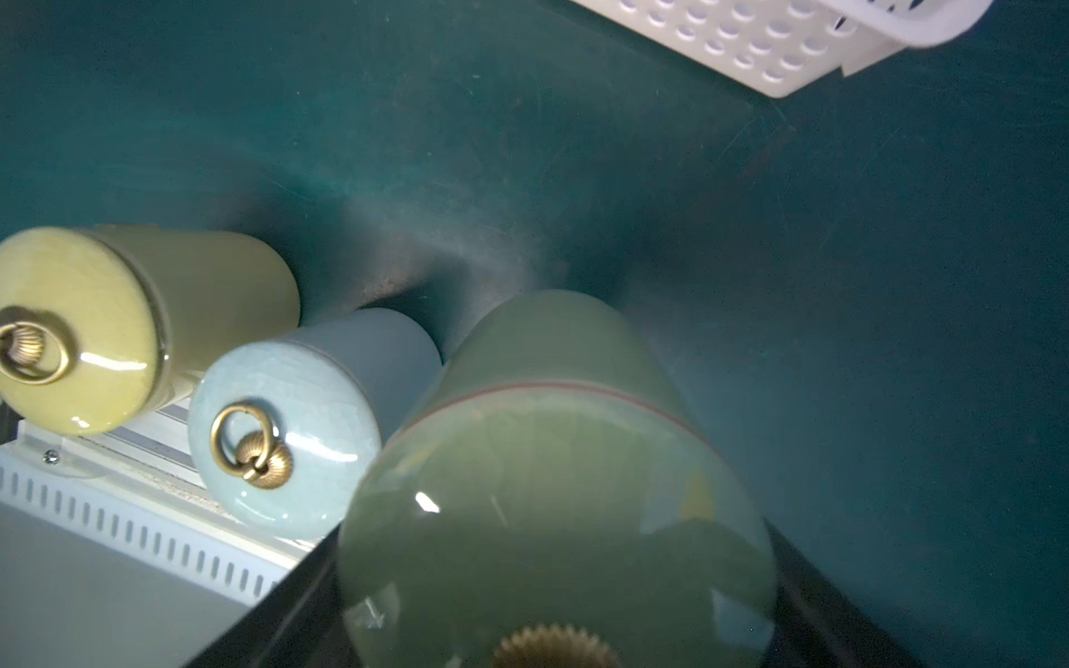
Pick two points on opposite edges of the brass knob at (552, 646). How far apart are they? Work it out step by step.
True span ≈ 1.7 cm
Endpoints: (498, 646), (609, 646)
Apparent span = 609 - 498 = 111 px
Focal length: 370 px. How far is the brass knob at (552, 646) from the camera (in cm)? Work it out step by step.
Distance from the camera = focal length · true span / apparent span = 370 · 1.7 / 111 = 5.7 cm
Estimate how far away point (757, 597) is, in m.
0.064
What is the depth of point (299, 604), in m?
0.063
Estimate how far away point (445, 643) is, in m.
0.060
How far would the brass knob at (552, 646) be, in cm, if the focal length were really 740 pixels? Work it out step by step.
Distance from the camera = focal length · true span / apparent span = 740 · 1.7 / 111 = 11.3 cm
